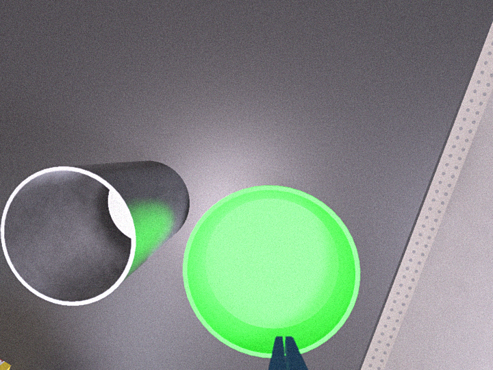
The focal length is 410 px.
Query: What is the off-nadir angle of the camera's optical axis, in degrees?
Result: 8
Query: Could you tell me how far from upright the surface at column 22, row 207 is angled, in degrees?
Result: 1
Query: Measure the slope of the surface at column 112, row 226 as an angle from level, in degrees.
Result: 87
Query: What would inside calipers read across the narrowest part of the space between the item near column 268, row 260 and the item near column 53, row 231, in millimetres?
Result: 8
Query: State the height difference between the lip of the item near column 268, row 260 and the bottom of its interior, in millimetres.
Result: 15
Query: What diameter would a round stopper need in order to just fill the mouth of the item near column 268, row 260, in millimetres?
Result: 82
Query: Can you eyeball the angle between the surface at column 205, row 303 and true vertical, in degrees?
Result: 24
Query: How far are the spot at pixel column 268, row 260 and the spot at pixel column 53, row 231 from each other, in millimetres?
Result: 103
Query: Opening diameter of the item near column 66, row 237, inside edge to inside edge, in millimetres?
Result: 45
